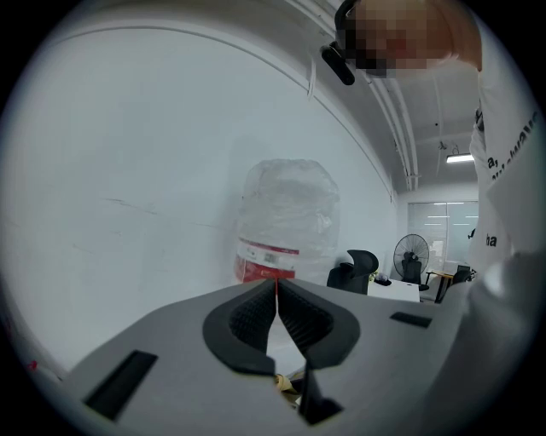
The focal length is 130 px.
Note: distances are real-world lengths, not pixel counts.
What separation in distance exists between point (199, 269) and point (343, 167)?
3.251 feet

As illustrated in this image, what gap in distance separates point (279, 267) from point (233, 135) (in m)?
0.438

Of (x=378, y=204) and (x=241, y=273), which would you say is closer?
(x=241, y=273)

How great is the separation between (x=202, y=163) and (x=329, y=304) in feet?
1.399

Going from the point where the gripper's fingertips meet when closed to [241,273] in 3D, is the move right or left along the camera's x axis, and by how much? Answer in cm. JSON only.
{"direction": "left", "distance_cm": 7.6}

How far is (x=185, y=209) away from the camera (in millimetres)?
317

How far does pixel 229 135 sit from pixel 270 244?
1.282 ft

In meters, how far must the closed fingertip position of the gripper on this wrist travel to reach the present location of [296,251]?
0.122

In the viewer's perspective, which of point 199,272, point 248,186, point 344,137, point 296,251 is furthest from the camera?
point 344,137

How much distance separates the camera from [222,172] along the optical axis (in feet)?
1.231

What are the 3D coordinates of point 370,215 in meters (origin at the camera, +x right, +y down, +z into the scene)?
(0.993, -0.002, 1.137)

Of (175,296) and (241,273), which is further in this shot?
(175,296)

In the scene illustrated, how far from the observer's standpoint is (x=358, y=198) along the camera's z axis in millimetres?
949

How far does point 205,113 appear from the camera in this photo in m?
0.335

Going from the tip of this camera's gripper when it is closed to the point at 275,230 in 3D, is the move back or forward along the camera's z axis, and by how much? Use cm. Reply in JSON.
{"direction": "forward", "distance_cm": 12.0}

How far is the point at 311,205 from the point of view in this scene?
0.232 m

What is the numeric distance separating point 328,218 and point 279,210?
10.7 centimetres

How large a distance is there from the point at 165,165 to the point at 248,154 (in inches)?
10.52

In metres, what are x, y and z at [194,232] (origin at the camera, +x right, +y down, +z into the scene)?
(-0.223, 0.048, 0.330)

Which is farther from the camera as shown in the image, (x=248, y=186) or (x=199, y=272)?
(x=199, y=272)

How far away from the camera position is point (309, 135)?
0.614 meters

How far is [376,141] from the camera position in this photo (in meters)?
1.572

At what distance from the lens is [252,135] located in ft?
1.422

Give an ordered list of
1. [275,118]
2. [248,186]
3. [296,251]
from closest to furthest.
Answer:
[296,251], [248,186], [275,118]

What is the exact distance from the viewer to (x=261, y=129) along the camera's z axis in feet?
1.492

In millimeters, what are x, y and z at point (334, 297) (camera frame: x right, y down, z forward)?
(39, 53, 70)

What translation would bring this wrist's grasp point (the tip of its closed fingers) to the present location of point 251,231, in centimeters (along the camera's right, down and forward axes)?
(-5.2, -2.4, 13.7)
